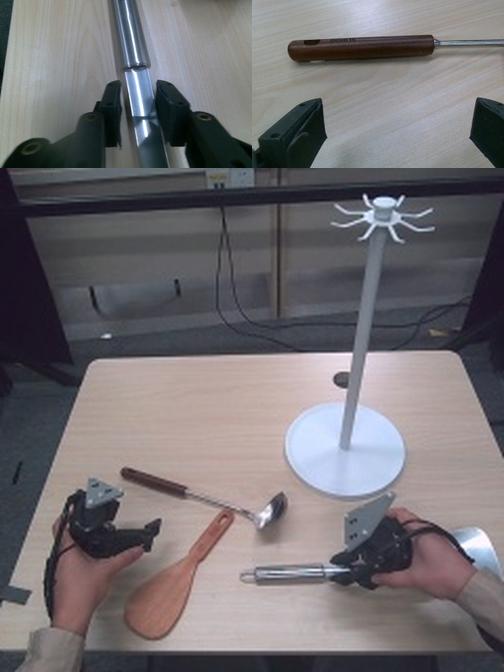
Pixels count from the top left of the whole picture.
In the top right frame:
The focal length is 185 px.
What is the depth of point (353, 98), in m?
0.153
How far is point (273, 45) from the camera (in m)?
0.182
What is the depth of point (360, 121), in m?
0.144
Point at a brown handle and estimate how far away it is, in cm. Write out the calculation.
Pixel: (362, 46)
Opposite edges: (423, 35), (424, 55)
Size in pixels = sqrt((424 - 423)^2 + (55 - 35)^2) = 20 px
Real size ≈ 1.8 cm
Distance = focal length * real size / size in pixels = 185 * 1.8 / 20 = 16.6 cm
